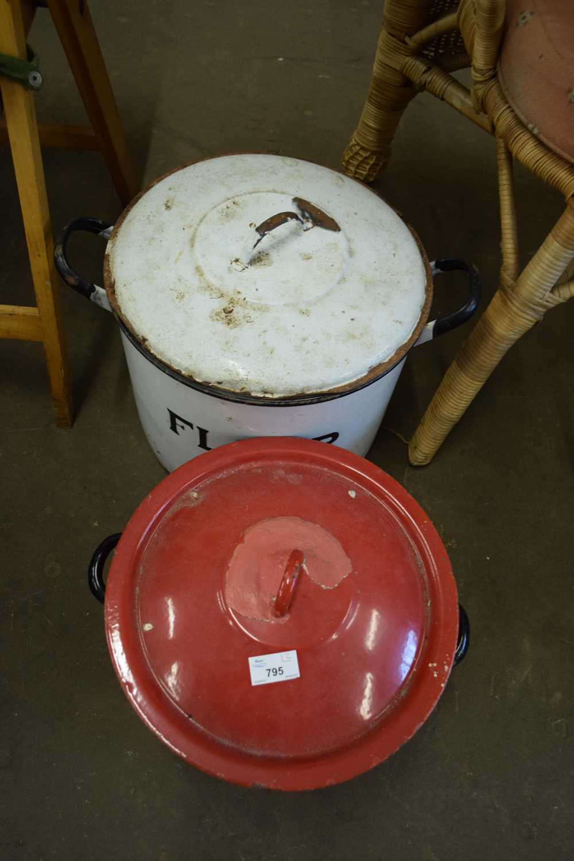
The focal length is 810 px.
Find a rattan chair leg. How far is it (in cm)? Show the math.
Location: (379, 111)
Opposite edges: (362, 180), (398, 41)
Apparent size = √((398 − 362)² + (180 − 41)²) = 144 px
Physical size ≈ 22.7 cm
Depth = focal length × physical size / apparent size = 810 × 22.7 / 144 = 127.7 cm
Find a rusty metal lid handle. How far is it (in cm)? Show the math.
Location: (303, 220)
Opposite edges: (255, 228), (329, 215)
Apparent size = √((329 − 255)² + (228 − 215)²) = 75 px
Physical size ≈ 8.2 cm
Depth = focal length × physical size / apparent size = 810 × 8.2 / 75 = 88.6 cm
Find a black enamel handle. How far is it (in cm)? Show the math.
Location: (63, 258)
Opposite edges: (77, 292), (82, 218)
Apparent size = √((82 − 77)² + (292 − 218)²) = 74 px
Physical size ≈ 8.3 cm
Depth = focal length × physical size / apparent size = 810 × 8.3 / 74 = 90.9 cm
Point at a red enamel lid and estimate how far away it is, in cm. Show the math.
Location: (282, 613)
Opposite edges: (147, 497), (415, 726)
Apparent size = √((415 − 147)² + (726 − 497)²) = 353 px
Physical size ≈ 32.3 cm
Depth = focal length × physical size / apparent size = 810 × 32.3 / 353 = 74.1 cm
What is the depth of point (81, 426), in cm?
115.0
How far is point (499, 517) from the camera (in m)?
1.125
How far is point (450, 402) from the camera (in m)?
1.050
